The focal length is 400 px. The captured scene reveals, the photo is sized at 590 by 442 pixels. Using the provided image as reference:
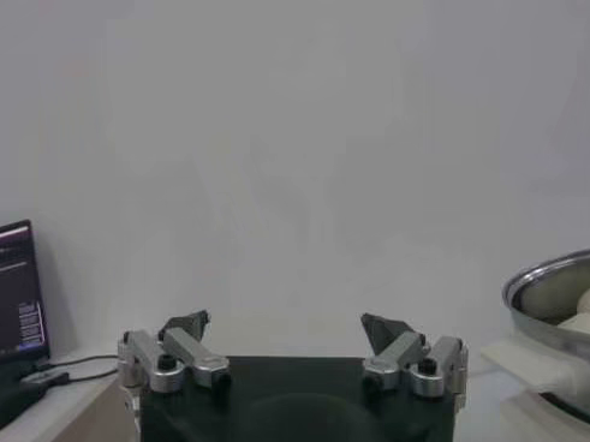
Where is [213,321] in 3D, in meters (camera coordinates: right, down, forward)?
(-0.147, 0.180, 0.701)

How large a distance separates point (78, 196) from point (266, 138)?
0.359 meters

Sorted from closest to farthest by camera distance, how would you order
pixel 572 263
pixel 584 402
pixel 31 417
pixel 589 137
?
1. pixel 584 402
2. pixel 31 417
3. pixel 572 263
4. pixel 589 137

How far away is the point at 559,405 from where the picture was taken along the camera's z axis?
0.342 metres

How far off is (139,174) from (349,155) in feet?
1.218

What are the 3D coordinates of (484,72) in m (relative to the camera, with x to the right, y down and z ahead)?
(0.309, -0.242, 0.662)

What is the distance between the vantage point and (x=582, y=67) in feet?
2.131

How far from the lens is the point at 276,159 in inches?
26.99

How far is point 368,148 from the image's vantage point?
67.9 cm

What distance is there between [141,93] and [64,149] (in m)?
0.177

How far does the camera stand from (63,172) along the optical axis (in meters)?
0.697

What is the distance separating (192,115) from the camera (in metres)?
0.688

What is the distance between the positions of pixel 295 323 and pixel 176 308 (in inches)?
8.50

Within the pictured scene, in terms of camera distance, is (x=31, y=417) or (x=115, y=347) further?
(x=115, y=347)

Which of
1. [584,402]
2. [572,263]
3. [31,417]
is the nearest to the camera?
[584,402]

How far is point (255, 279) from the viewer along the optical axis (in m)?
0.695

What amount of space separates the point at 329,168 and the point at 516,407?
1.405ft

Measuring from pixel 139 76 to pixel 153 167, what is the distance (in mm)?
164

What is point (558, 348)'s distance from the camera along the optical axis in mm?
332

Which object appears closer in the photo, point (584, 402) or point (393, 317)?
point (584, 402)

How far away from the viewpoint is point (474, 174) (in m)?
0.671

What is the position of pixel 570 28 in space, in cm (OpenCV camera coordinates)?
(43.2, -30.3, 64.6)
